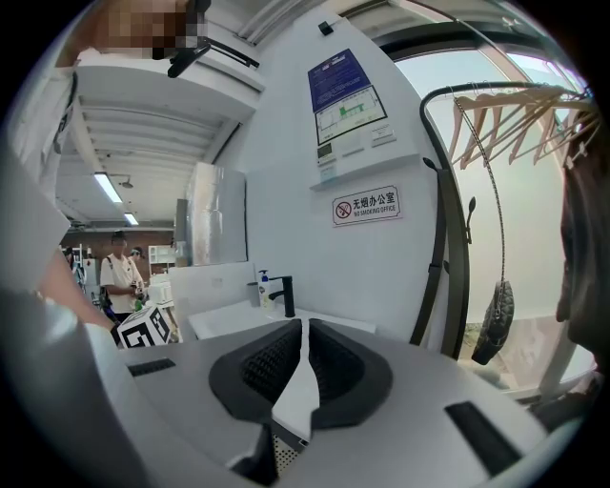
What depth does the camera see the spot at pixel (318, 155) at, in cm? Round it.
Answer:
About 54 centimeters from the camera.
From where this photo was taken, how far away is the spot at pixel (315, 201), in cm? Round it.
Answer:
About 62 centimeters.
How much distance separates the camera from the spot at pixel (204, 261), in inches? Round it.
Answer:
Looks like 30 inches.
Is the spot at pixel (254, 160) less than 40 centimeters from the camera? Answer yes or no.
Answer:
No
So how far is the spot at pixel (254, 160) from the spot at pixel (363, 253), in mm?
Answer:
Around 1007 millimeters, point to point.
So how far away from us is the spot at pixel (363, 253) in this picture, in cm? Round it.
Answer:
It's roughly 49 centimeters from the lens.
